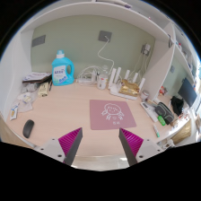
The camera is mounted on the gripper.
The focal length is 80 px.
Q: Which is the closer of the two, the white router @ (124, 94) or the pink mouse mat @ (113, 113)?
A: The pink mouse mat
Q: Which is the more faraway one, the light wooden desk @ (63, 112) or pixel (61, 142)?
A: The light wooden desk @ (63, 112)
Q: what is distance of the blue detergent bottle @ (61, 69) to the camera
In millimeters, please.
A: 474 mm
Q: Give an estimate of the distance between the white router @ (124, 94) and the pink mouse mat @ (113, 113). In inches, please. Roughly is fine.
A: 8 in
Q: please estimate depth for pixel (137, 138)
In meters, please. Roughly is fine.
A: 0.10 m
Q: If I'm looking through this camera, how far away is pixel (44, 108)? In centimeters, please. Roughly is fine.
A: 37 cm
